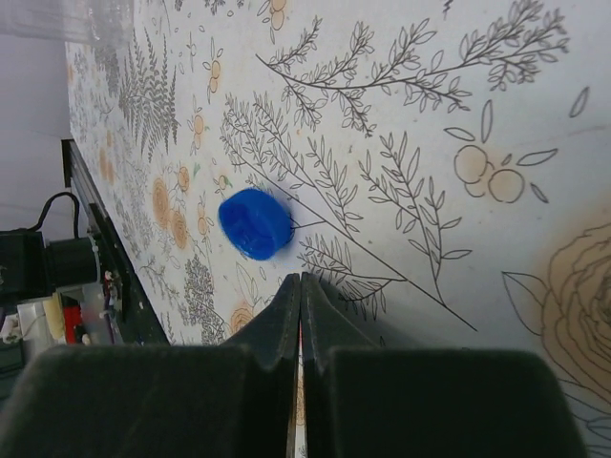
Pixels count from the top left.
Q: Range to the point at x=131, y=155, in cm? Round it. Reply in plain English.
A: Roughly 35 cm from the viewpoint.
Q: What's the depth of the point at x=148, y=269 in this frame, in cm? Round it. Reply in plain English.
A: Roughly 35 cm.
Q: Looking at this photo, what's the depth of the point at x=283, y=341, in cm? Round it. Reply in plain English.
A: Approximately 8 cm.
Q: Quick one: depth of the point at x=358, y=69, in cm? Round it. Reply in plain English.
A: Maybe 12 cm.
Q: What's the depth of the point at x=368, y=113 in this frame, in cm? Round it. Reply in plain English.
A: About 12 cm.
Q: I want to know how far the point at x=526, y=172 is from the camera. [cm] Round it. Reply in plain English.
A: Around 8 cm.
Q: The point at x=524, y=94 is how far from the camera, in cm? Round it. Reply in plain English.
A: It's roughly 8 cm from the lens.
